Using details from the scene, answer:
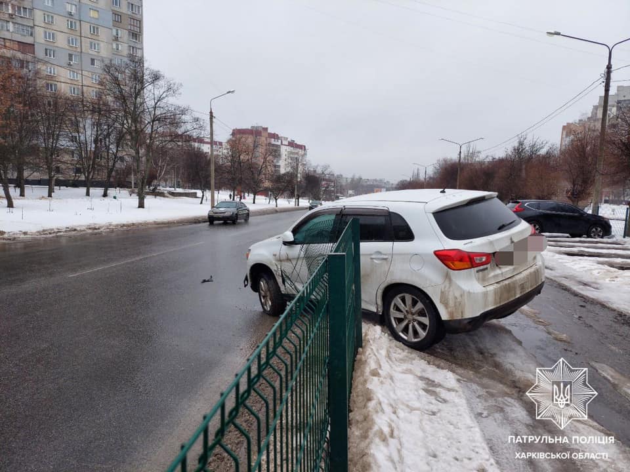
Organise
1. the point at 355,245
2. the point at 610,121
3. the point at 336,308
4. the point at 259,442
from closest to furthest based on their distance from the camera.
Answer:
1. the point at 259,442
2. the point at 336,308
3. the point at 355,245
4. the point at 610,121

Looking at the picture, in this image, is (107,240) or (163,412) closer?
(163,412)

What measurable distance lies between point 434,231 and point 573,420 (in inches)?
82.1

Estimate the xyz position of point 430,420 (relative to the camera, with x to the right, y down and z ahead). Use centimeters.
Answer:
(87, 139, 304)

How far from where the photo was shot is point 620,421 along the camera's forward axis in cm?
314

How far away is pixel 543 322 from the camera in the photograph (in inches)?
221

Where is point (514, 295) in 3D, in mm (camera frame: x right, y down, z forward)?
(2167, 653, 4418)

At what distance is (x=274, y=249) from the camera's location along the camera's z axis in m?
6.00

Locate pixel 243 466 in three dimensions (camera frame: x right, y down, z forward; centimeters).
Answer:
(-44, 141, 248)

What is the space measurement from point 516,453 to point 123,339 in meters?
4.35

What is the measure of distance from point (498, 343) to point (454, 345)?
0.54 m

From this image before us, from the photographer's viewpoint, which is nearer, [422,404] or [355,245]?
[422,404]

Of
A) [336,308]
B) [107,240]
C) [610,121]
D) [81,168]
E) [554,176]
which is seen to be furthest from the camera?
[81,168]

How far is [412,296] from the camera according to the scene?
448 centimetres

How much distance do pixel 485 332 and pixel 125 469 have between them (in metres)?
4.18

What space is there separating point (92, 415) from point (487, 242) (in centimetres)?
398

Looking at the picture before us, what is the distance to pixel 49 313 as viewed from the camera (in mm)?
6020

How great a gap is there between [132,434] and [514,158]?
45.0m

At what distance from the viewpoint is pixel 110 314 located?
19.6 feet

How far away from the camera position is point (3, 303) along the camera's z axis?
6473mm

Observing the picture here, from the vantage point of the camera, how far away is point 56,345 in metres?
4.78

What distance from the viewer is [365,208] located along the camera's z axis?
5227 millimetres

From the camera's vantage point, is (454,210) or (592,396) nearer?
(592,396)
